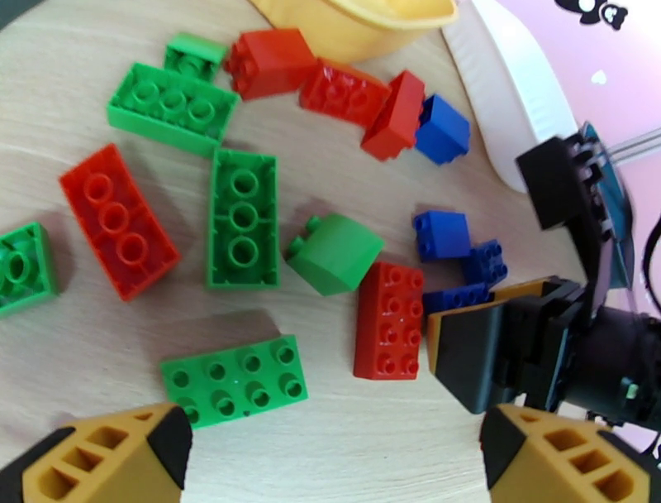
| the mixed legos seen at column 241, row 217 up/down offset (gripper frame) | Up by 3 cm. |
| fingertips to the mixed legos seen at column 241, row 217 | 10 cm. |
